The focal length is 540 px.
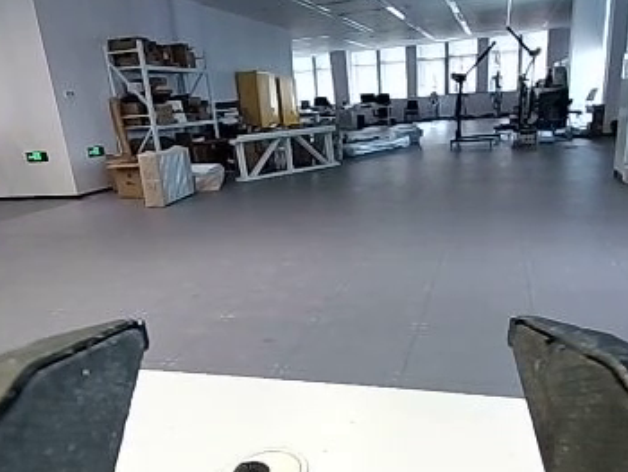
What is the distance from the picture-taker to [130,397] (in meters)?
0.090

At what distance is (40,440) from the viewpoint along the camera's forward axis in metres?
0.065

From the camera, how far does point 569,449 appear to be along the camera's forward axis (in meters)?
0.077

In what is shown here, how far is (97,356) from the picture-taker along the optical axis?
0.081 metres

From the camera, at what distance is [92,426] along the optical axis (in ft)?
0.253

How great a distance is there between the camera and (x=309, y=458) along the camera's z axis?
1.259ft

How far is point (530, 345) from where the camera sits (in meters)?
0.093

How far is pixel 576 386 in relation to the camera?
7.5 cm

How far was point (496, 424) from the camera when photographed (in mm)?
407
